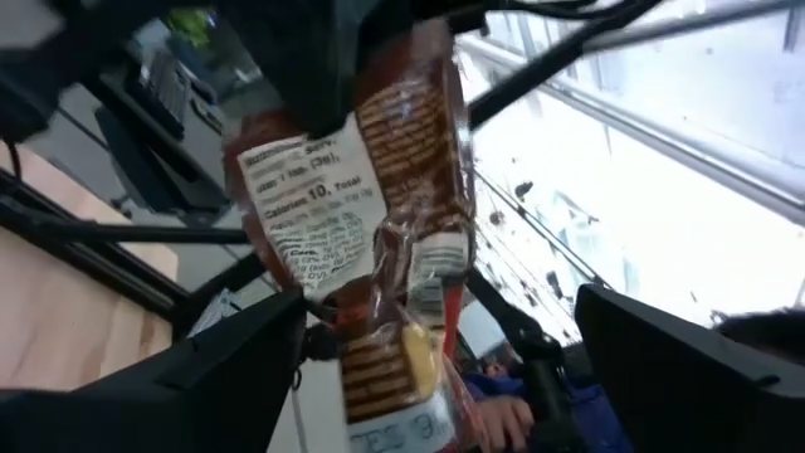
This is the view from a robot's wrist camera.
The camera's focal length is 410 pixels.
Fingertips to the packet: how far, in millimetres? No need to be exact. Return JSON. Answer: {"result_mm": 37}
